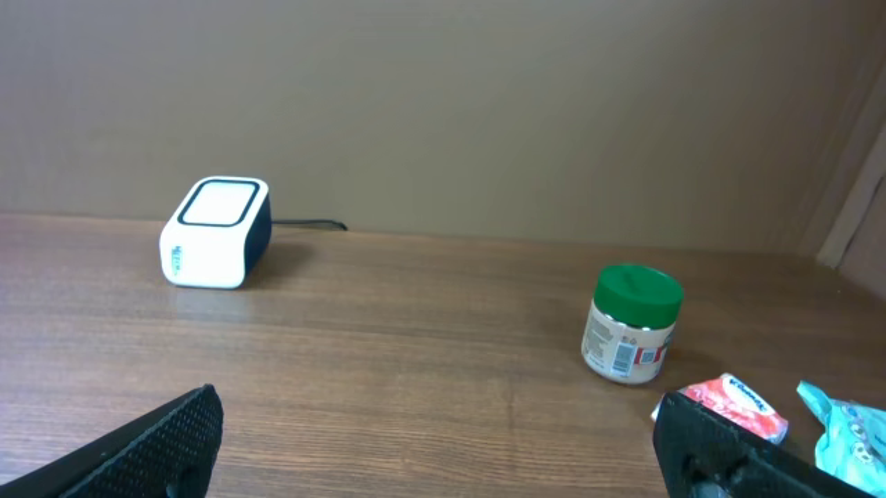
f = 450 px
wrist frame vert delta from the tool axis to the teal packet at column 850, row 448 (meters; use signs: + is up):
-0.17
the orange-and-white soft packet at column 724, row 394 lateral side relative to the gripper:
right
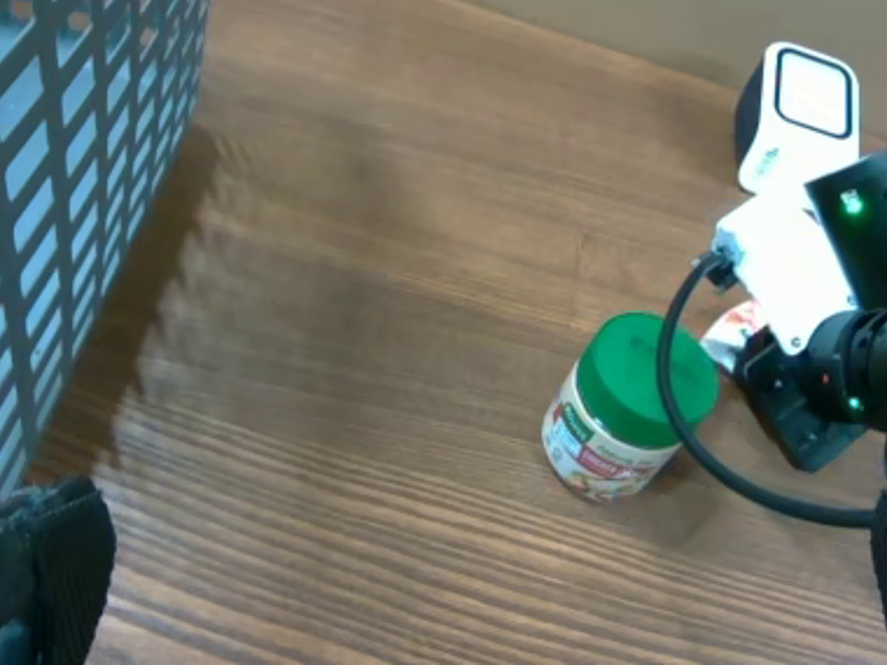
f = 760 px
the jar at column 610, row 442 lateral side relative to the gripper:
right
